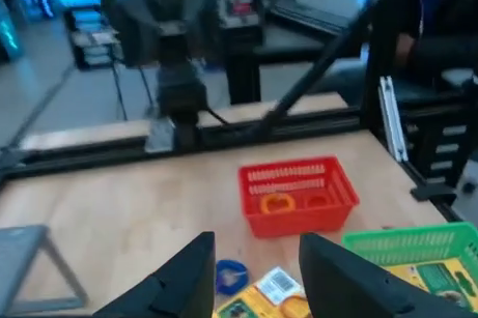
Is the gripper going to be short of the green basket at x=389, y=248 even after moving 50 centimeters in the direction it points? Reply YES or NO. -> NO
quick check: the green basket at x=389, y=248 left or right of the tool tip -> Right, that's it.
